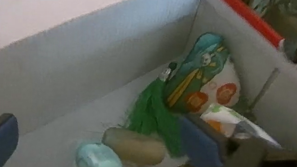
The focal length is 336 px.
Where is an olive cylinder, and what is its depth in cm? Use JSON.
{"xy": [136, 145], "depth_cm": 25.0}
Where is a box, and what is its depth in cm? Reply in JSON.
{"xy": [64, 45], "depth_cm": 24.5}
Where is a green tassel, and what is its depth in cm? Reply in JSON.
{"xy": [152, 111], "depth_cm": 30.3}
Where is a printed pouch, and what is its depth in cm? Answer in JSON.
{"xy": [203, 81], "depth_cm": 28.4}
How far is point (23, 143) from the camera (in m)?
0.279
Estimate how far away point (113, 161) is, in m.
0.225
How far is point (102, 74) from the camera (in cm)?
29.6
